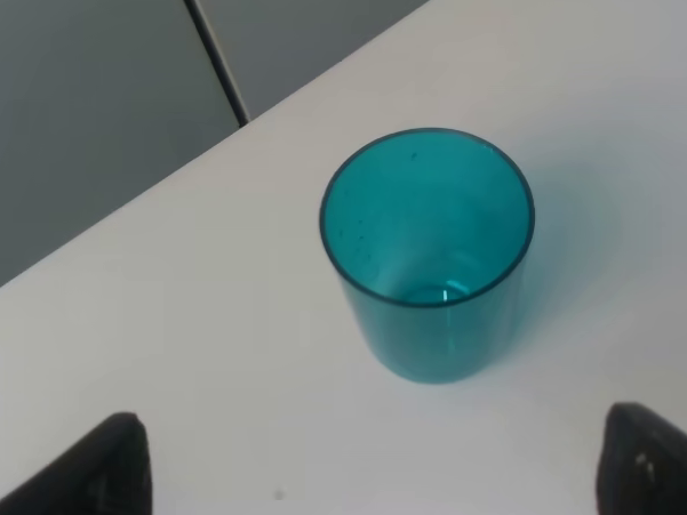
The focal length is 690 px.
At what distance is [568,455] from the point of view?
275mm

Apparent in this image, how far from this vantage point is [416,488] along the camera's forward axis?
27.6cm

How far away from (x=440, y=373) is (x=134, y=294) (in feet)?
0.503

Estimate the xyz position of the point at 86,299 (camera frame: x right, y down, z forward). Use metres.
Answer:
(-0.125, 0.021, 0.339)

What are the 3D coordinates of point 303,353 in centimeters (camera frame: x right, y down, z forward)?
(-1.8, 4.3, 31.0)

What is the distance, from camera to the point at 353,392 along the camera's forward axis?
298mm

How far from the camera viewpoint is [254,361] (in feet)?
1.022

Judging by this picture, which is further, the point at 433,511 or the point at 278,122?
the point at 278,122

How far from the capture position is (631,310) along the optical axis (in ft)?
0.983

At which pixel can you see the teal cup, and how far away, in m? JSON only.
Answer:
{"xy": [428, 250], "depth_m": 0.305}

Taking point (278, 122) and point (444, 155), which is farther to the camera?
point (278, 122)

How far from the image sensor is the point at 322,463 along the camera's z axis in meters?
0.286

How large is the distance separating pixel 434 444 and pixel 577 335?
77mm

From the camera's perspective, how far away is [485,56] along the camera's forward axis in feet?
1.233

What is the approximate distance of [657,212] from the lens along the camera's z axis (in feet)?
1.049

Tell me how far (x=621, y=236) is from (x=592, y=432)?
91 millimetres

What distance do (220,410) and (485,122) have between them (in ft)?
0.630
